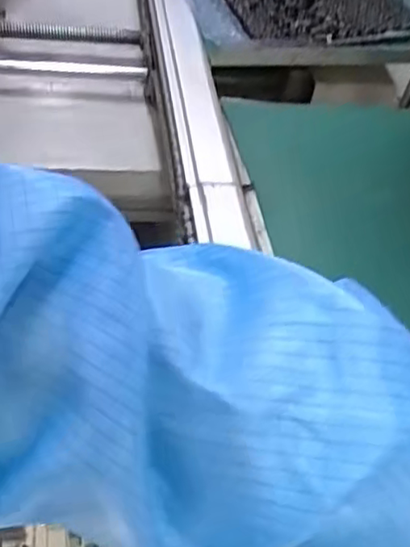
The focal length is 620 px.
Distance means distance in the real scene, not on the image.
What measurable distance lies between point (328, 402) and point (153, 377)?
0.056 m

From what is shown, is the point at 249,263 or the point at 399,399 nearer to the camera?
the point at 399,399

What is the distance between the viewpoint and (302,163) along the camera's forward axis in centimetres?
66.9

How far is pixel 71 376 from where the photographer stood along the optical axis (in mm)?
201

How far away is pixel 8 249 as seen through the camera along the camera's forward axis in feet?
0.642

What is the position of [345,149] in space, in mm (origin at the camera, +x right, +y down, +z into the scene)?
(146, -129, 667)

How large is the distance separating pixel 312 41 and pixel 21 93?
13.62 inches

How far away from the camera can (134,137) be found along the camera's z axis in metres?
0.775

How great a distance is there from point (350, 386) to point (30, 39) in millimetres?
700

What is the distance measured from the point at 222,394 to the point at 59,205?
0.081 meters

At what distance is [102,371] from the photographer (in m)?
0.200

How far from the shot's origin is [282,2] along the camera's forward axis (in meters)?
0.680

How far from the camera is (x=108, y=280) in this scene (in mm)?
209

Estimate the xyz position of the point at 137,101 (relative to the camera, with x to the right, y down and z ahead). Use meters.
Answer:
(-0.082, -0.206, 0.759)

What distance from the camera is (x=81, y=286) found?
20.7 cm

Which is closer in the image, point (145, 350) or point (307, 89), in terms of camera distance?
point (145, 350)

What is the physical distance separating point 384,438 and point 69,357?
4.02 inches

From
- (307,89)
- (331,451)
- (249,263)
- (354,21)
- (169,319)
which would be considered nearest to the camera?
(331,451)

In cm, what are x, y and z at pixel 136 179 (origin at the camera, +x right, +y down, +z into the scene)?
(-7.8, -10.5, 71.0)

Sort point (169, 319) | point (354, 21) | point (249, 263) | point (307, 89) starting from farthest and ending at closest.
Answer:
point (307, 89)
point (354, 21)
point (249, 263)
point (169, 319)

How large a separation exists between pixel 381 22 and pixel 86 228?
1.848ft

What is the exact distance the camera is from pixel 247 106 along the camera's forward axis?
2.105ft
